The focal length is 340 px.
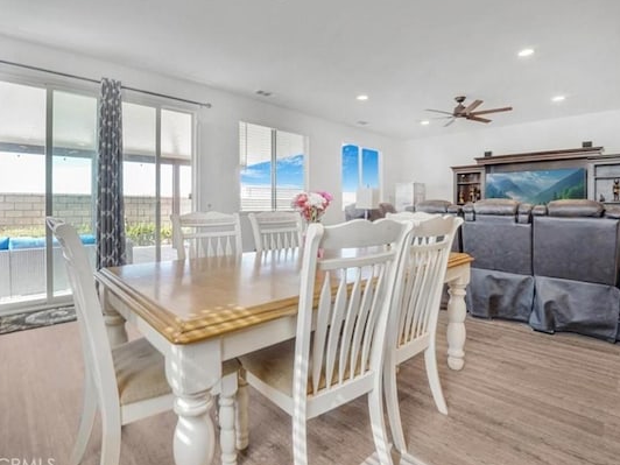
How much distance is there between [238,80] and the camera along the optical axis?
168 inches

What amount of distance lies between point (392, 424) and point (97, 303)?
1254mm

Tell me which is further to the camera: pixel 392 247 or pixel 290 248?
pixel 290 248

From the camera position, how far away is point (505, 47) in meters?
3.46

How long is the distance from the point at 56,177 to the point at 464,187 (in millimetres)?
7054

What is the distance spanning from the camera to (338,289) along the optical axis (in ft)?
3.84

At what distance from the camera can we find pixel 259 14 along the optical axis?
2.81 metres

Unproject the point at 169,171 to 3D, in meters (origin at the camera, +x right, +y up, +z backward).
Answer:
(-1.75, 0.76, -4.17)

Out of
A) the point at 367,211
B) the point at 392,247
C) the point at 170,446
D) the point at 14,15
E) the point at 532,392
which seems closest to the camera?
the point at 392,247

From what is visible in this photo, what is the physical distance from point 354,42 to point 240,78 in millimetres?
1562

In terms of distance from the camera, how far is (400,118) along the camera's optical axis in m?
6.21

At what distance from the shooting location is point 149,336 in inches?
43.7

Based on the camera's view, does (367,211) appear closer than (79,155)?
No

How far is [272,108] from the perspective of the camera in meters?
5.25

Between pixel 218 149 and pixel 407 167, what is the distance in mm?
5126

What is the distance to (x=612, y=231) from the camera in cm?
262

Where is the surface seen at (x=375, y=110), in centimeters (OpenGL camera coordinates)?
(108, 203, -568)

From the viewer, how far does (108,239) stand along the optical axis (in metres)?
3.46

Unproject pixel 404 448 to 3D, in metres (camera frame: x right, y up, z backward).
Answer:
(0.40, -0.92, -1.50)

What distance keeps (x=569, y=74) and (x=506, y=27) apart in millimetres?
1782

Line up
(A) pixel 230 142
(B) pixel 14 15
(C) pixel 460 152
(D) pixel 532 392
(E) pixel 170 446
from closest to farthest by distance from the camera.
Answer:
(E) pixel 170 446, (D) pixel 532 392, (B) pixel 14 15, (A) pixel 230 142, (C) pixel 460 152

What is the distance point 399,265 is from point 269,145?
4.45m

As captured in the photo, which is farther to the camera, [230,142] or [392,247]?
[230,142]
